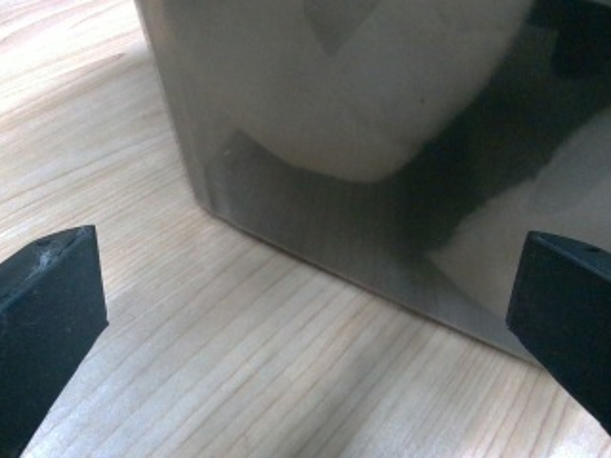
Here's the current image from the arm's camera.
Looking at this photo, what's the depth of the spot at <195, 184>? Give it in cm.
16.3 centimetres

